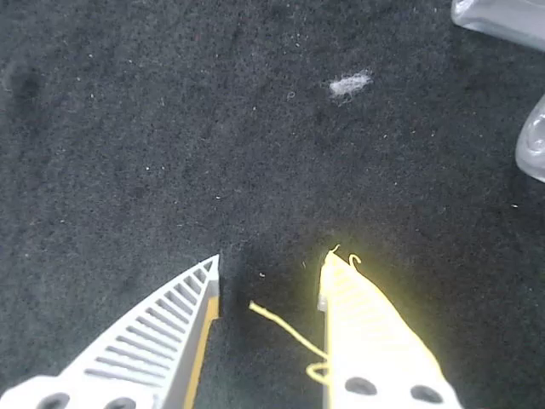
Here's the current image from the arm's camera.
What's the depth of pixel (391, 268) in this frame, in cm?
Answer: Approx. 15.4 cm
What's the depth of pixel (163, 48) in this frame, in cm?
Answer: Approx. 16.6 cm
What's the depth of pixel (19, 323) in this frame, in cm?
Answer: Approx. 16.5 cm
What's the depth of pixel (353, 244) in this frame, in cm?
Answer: Approx. 15.6 cm
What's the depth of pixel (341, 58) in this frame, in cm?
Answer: Approx. 16.0 cm
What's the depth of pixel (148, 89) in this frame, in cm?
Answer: Approx. 16.6 cm
